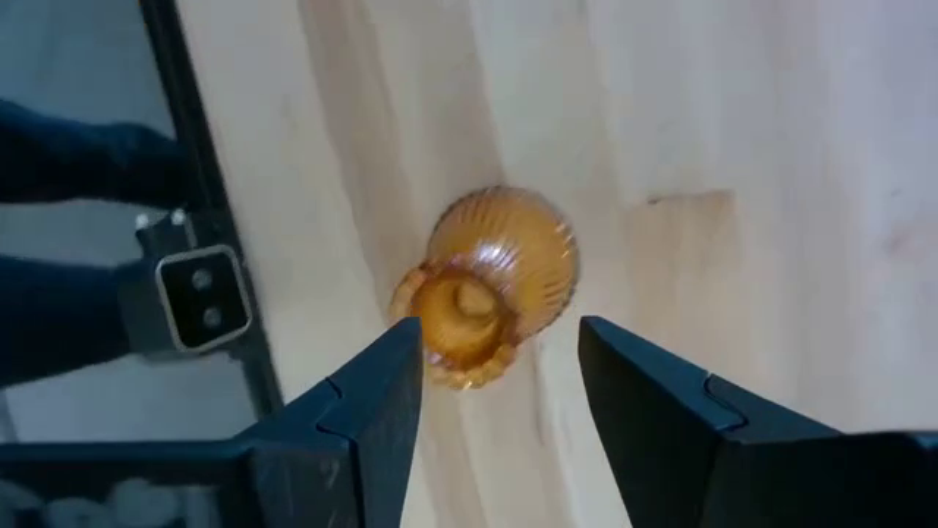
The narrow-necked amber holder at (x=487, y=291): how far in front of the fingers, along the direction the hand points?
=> Roughly 25 mm ahead of the tips.
